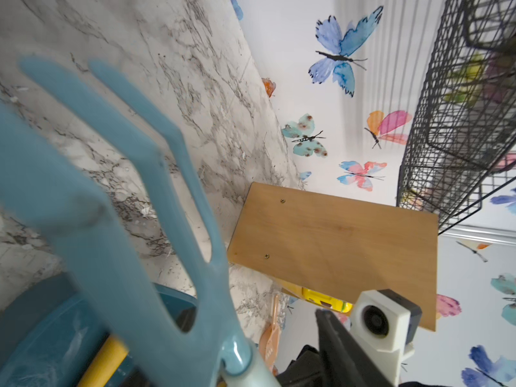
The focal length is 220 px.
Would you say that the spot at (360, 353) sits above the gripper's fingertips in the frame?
No
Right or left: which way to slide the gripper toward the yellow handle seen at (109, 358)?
Left
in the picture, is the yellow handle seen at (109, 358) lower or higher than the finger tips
Lower
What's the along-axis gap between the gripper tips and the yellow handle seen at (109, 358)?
4.1 centimetres
